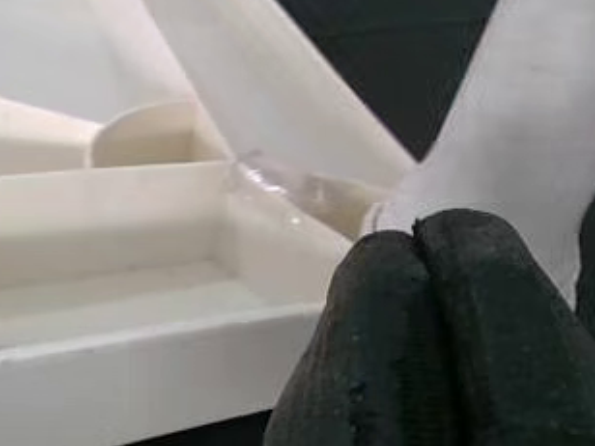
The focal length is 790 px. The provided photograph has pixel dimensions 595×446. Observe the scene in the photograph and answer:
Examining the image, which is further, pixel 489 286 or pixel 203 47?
pixel 203 47

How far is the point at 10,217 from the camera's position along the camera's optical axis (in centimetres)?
20.5

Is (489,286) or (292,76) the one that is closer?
(489,286)

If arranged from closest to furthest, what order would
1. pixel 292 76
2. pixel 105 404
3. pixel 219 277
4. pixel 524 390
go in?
pixel 524 390 < pixel 105 404 < pixel 219 277 < pixel 292 76

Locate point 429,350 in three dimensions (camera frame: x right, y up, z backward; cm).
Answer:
(1.2, -1.1, -6.9)

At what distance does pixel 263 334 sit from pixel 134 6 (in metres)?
0.174

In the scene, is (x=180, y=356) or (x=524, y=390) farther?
(x=180, y=356)

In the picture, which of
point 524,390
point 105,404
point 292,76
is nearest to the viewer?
point 524,390

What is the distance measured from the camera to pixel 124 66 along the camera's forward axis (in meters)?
0.306

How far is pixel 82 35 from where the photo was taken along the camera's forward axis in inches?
12.64

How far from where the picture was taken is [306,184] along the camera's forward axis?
0.724 feet

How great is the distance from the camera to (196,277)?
229mm

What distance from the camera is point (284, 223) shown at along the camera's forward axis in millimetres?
216

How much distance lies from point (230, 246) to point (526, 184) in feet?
0.289

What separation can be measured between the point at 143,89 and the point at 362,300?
0.758ft

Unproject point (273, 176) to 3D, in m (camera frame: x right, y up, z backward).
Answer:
(-0.006, 0.013, -0.220)

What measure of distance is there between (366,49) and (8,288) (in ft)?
0.723

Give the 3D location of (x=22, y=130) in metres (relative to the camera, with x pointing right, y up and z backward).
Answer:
(-0.077, 0.026, -0.229)

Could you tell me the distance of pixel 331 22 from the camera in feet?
1.266

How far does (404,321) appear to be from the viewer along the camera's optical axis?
2.83 inches

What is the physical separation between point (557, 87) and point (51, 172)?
0.421 feet

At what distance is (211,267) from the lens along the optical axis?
0.770 feet

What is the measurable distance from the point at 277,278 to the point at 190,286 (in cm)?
2.4
